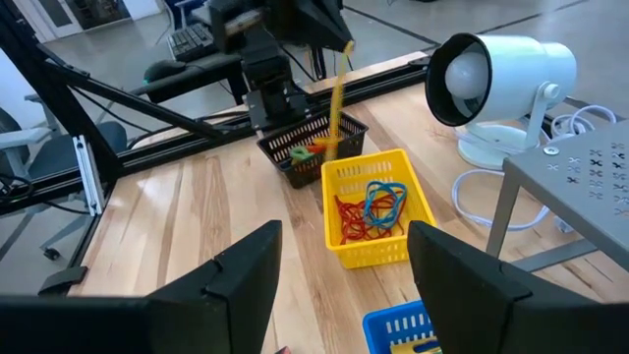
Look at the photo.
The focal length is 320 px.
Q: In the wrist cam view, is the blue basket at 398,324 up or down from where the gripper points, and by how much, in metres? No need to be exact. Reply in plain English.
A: You need 0.16 m down.
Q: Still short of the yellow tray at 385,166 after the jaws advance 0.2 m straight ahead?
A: Yes
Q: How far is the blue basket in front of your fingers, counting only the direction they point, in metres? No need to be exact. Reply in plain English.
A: 0.11 m or so.
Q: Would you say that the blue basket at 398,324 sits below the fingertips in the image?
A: Yes.
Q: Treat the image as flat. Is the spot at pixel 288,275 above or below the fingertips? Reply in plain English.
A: The spot at pixel 288,275 appears below the fingertips in the image.
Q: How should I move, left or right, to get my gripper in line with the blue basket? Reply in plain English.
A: That's right.
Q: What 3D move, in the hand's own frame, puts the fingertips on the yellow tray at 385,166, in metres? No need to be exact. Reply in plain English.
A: It's 0.09 m to the right, 0.09 m down and 0.33 m forward.
